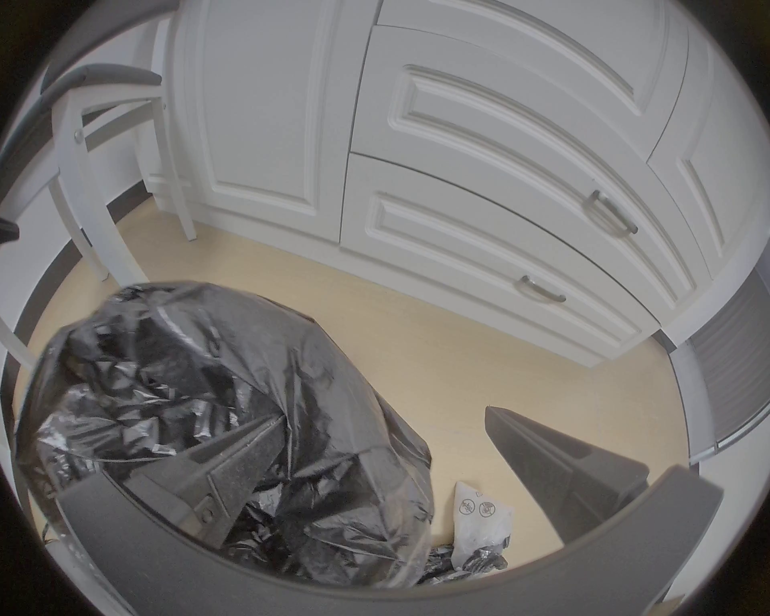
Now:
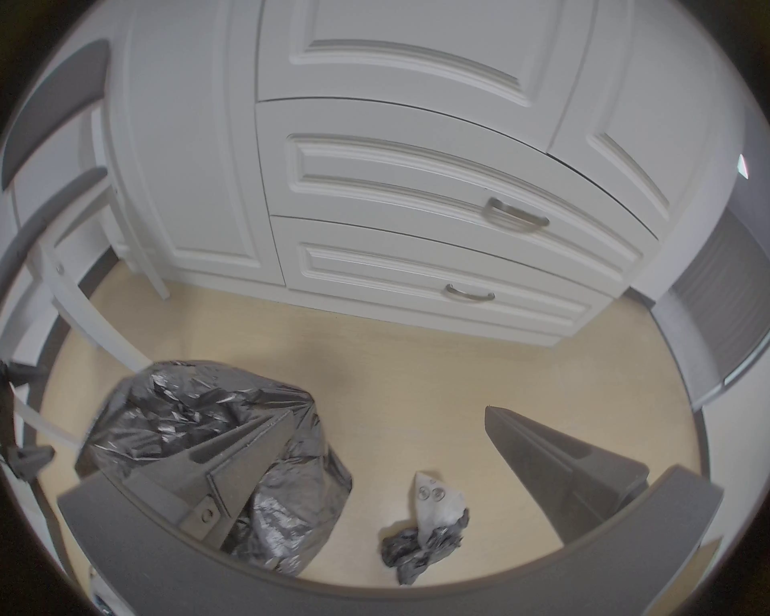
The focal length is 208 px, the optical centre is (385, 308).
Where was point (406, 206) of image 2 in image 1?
[514, 175]
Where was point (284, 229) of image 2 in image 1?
[362, 172]
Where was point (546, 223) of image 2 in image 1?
[635, 231]
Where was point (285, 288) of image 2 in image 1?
[336, 247]
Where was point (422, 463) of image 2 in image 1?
[464, 472]
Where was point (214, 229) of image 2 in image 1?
[273, 162]
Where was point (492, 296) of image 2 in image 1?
[563, 298]
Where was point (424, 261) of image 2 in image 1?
[511, 243]
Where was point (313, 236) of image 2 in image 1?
[395, 187]
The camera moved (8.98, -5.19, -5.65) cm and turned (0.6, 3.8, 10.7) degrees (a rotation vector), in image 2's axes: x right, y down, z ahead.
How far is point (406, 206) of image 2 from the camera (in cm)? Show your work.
Match in image 1: (514, 175)
Lens distortion: too large to triangulate
Estimated depth: about 29.0 cm
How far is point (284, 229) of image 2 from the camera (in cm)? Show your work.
Match in image 1: (362, 172)
Lens distortion: too large to triangulate
Estimated depth: about 33.8 cm
